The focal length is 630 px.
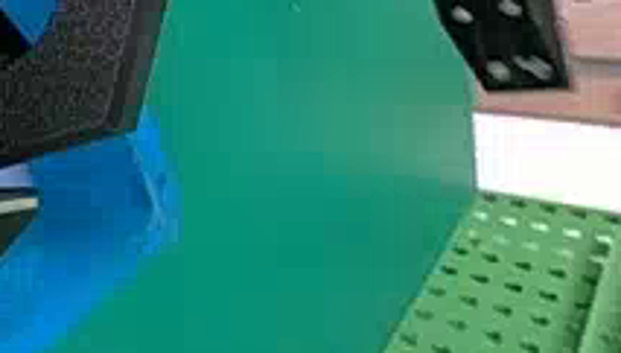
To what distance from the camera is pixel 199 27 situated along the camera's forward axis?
1.590 feet

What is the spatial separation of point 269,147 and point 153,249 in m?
0.269

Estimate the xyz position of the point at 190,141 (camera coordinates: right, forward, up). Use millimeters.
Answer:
(-95, 499, 28)

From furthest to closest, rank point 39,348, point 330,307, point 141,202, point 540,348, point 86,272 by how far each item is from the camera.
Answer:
point 540,348 → point 330,307 → point 141,202 → point 86,272 → point 39,348

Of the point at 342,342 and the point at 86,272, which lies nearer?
the point at 86,272

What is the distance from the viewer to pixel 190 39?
0.480m

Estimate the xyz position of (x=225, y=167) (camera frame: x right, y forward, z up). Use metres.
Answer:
(-0.073, 0.539, 0.008)

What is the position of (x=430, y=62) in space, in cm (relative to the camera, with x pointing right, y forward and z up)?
(16.6, 87.7, 16.0)

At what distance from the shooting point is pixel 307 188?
2.153ft

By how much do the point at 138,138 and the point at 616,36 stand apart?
5.888ft

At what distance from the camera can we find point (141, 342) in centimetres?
48.8

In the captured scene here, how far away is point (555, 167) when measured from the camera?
4.419 feet

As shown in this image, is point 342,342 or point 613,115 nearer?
point 342,342

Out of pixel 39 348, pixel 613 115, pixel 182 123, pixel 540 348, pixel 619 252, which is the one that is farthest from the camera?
pixel 613 115

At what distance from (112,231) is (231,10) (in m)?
0.253

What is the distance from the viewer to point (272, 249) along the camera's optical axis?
61.8 cm

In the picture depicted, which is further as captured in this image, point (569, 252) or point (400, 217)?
point (569, 252)

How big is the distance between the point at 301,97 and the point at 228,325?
0.741 ft

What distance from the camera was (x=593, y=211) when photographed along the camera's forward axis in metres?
1.059

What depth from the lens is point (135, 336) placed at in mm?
483

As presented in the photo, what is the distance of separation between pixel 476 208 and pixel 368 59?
0.483 metres

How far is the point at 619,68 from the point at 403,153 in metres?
1.184

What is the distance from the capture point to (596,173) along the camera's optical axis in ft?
4.304
